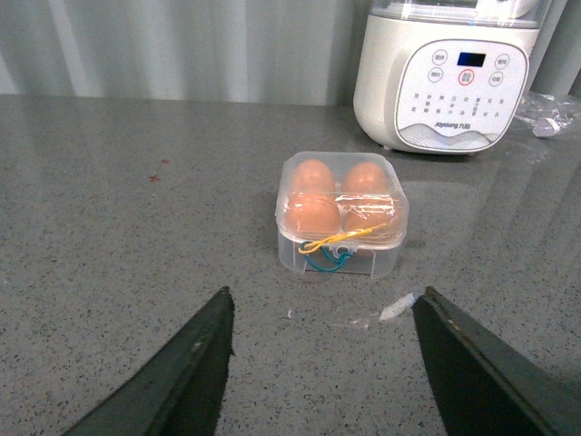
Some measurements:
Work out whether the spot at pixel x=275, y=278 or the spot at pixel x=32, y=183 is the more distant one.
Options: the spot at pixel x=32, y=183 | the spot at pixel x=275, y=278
the spot at pixel x=32, y=183
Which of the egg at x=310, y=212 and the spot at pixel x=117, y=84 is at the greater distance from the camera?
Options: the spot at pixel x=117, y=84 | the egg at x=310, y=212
the spot at pixel x=117, y=84
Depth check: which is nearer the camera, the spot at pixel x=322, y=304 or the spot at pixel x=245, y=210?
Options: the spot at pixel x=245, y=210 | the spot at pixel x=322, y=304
the spot at pixel x=322, y=304
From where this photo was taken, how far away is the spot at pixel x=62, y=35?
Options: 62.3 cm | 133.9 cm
62.3 cm
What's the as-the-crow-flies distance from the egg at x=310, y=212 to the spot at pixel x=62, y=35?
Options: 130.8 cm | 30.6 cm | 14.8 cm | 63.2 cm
63.2 cm
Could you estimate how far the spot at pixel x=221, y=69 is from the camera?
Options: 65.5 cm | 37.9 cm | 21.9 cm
65.5 cm
